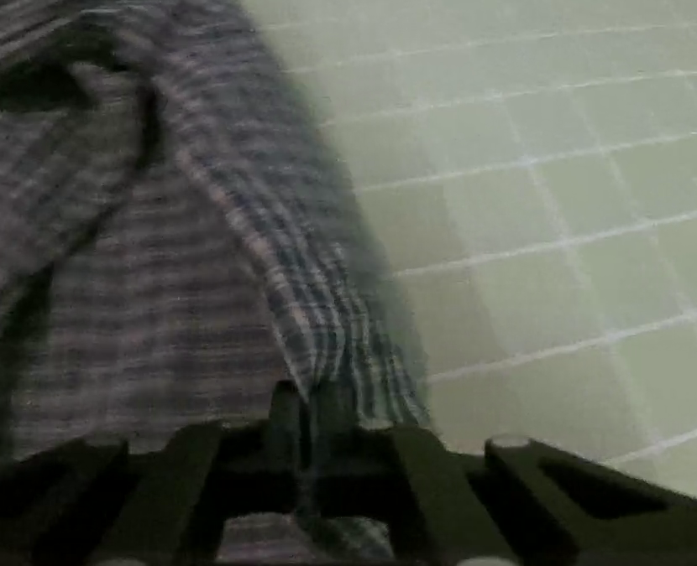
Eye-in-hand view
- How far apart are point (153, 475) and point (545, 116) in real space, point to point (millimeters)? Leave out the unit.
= 259
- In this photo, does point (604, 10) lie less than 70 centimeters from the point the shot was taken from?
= Yep.
